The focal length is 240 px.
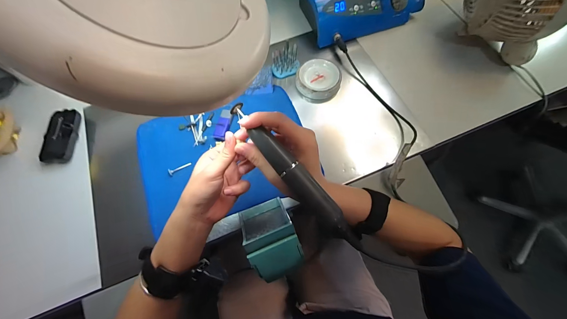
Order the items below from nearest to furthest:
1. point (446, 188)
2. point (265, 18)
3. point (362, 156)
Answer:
1. point (265, 18)
2. point (362, 156)
3. point (446, 188)

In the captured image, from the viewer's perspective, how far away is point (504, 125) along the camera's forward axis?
0.912 m

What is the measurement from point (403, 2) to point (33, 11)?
63.2 cm

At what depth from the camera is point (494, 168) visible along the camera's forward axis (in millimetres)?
1136

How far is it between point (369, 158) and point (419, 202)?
0.261 meters

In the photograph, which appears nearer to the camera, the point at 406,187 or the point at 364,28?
the point at 406,187

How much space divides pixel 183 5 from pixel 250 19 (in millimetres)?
60

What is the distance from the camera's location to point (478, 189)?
1.212 meters

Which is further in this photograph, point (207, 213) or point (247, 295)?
point (247, 295)

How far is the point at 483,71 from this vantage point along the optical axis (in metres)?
0.558

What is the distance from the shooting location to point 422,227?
33.7 centimetres

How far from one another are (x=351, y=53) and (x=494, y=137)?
869 mm

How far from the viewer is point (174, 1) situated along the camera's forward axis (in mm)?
184

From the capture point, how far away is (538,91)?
48.6 cm

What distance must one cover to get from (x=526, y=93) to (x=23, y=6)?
2.442ft

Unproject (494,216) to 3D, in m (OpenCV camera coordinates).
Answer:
(1.058, 0.284, 1.202)

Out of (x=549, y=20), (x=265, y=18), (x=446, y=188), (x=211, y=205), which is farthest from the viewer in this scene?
(x=446, y=188)

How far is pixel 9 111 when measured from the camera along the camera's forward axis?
0.464 meters

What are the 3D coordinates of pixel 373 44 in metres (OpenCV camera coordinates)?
(0.241, -0.305, 0.638)

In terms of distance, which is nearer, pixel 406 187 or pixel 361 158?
pixel 406 187

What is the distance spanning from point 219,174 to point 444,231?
0.309m

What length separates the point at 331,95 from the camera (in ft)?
1.675

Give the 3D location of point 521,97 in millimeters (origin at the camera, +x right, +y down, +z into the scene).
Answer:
(503, -131, 505)
